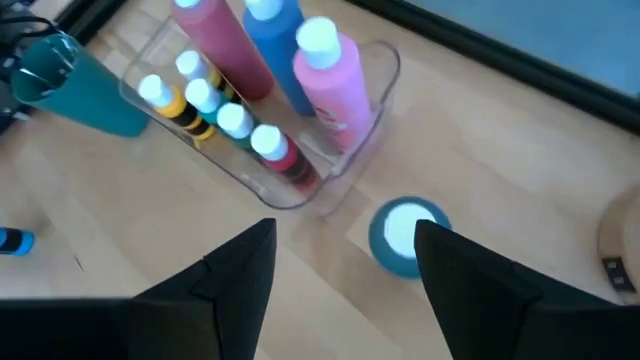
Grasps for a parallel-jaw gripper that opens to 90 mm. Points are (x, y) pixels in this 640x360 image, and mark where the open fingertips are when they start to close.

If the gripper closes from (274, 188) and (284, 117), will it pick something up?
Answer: Yes

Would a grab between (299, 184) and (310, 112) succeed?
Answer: No

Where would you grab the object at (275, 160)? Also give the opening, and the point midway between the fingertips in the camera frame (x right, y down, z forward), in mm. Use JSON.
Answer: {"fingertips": [[258, 174], [301, 133]], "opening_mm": 54, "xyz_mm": [-35, -22, 300]}

